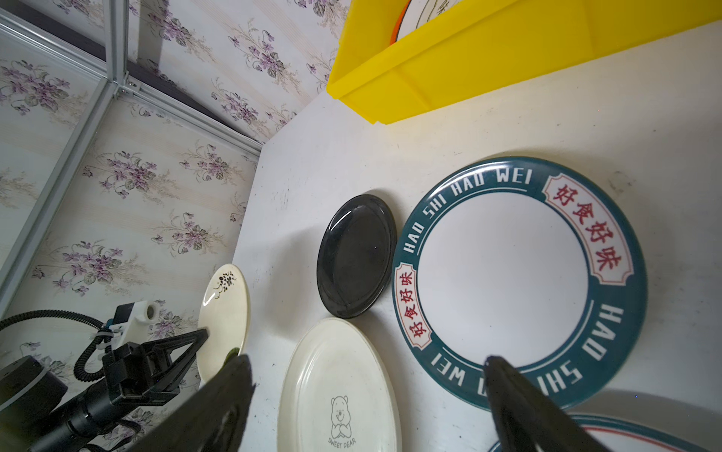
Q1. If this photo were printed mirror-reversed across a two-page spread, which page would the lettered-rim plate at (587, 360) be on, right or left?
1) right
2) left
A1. 2

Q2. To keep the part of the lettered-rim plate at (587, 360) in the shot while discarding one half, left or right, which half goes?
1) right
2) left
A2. 2

